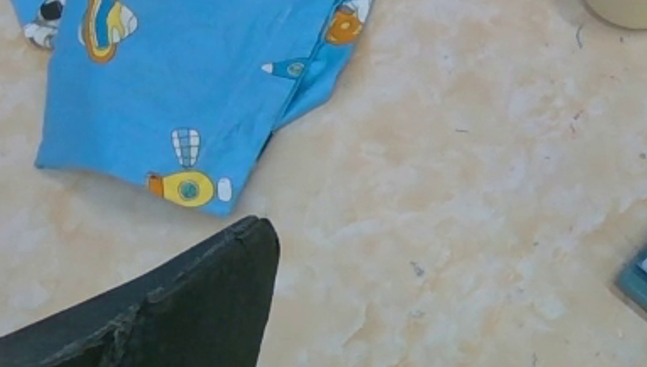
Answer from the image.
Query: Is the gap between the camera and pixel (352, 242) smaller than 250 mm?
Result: no
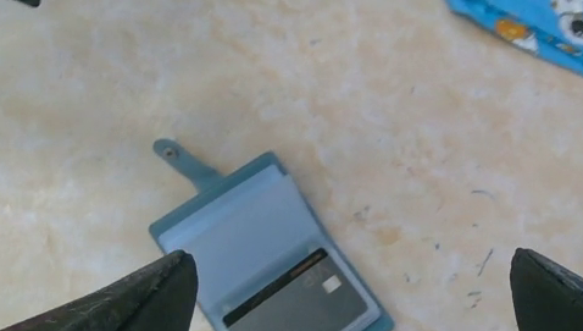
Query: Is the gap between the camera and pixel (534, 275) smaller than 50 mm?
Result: no
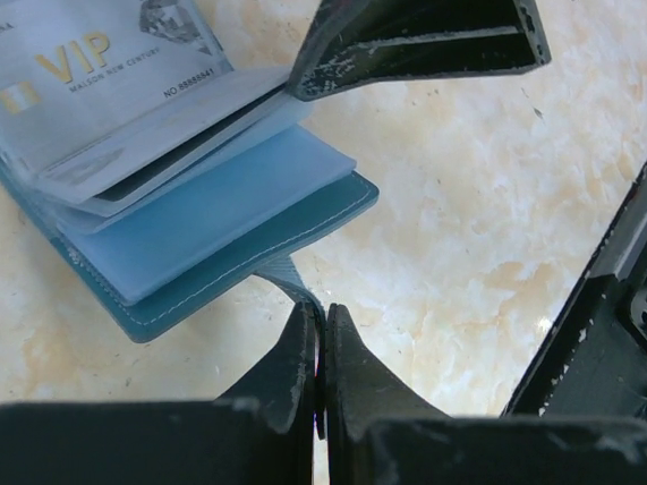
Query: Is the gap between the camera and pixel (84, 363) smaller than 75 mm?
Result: no
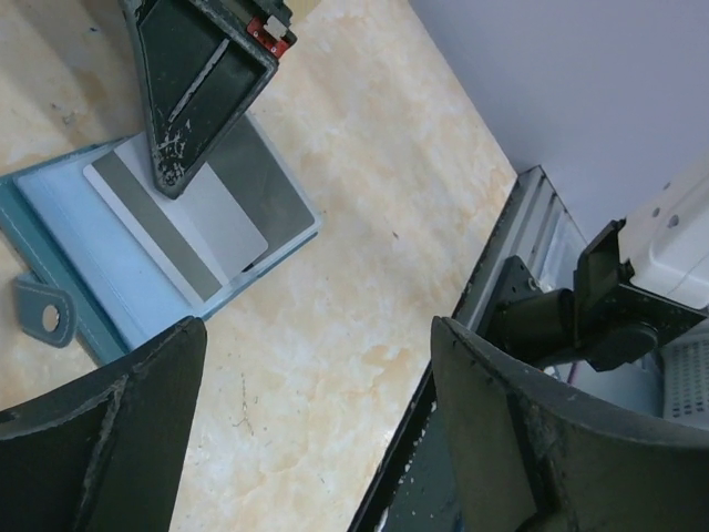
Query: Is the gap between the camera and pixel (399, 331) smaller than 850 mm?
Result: yes
